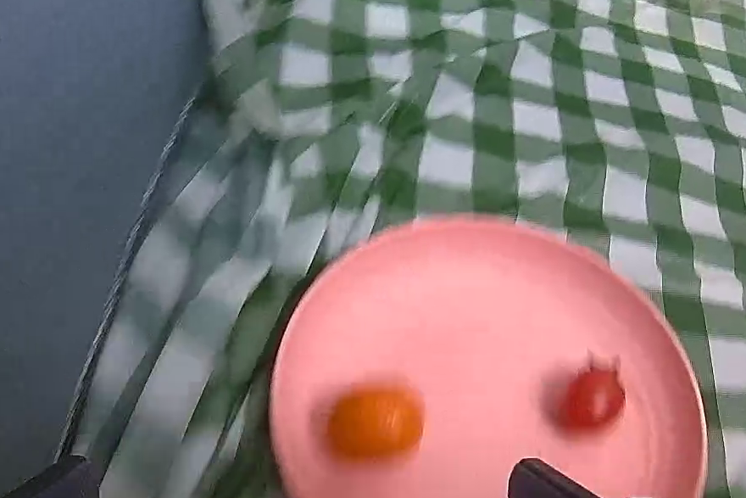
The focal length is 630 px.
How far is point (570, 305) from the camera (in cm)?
29.8
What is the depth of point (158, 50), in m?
0.284
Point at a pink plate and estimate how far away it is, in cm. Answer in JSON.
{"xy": [486, 316], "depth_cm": 29.7}
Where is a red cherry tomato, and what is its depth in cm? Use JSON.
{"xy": [594, 400], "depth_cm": 25.4}
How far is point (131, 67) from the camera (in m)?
0.262
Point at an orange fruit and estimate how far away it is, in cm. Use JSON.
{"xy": [373, 423], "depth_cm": 23.7}
